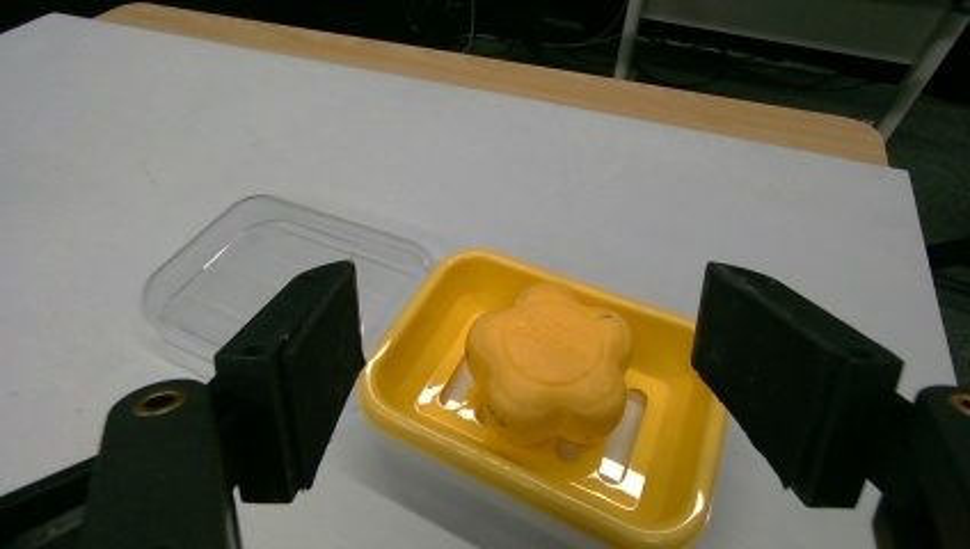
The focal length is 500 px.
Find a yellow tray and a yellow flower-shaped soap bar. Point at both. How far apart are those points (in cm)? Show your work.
Yellow tray: at (632, 492), depth ≈ 18.4 cm
Yellow flower-shaped soap bar: at (550, 346), depth ≈ 18.2 cm
Gap in the image plane ≈ 6.3 cm
Depth gap = 18.4 − 18.2 = 0.2 cm
Distance = √(gap in the image plane² + depth gap²) = √(6.3² + 0.2²) = 6.3 cm
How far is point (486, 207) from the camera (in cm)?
30.3
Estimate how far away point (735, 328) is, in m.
0.088
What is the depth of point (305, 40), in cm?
49.6
